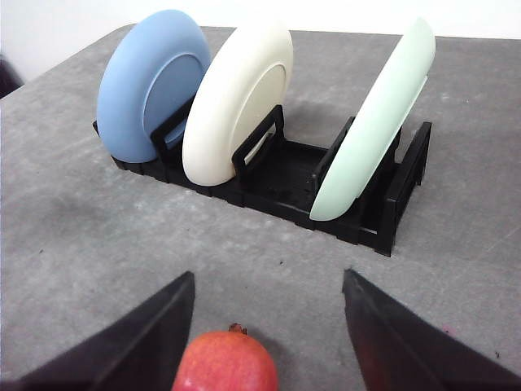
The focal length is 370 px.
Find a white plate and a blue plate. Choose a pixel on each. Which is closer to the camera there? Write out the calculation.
White plate: pixel (393, 94), depth ≈ 25.2 cm
Blue plate: pixel (158, 65), depth ≈ 40.1 cm
Comparison: 25.2 < 40.1
Closer: white plate
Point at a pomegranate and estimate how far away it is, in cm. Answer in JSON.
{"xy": [221, 360], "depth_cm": 24.6}
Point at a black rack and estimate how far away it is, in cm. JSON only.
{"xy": [279, 183], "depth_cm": 45.2}
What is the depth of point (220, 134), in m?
0.35
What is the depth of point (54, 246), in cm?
44.9
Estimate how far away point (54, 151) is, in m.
0.60
